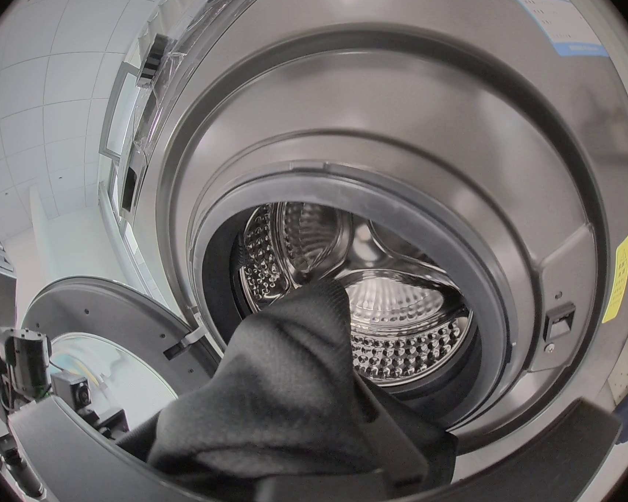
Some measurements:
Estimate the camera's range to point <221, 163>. Roughly 12.8 centimeters from the viewpoint.
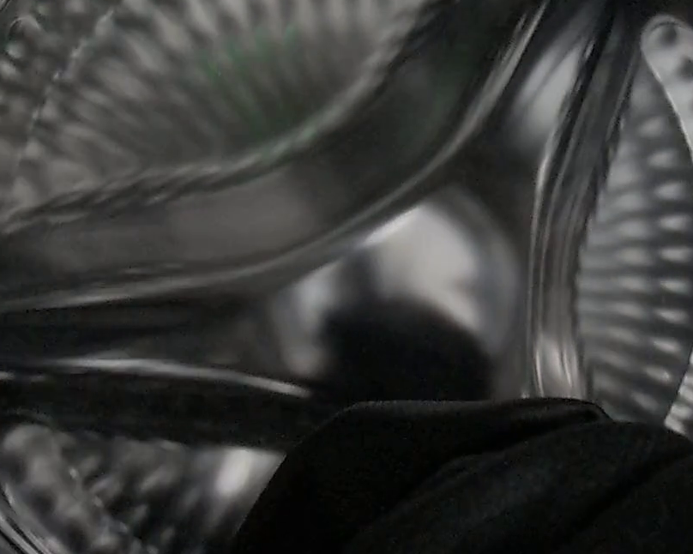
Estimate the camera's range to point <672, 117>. Roughly 19.8 centimeters from the viewpoint.
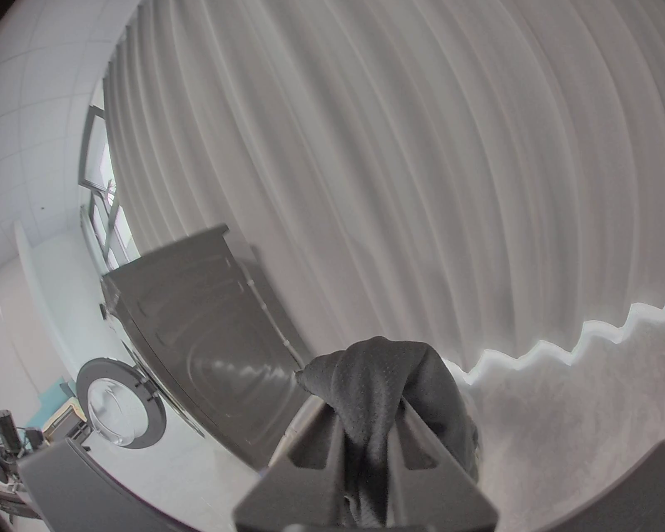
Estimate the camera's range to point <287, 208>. Roughly 68.8 centimeters from the viewpoint.
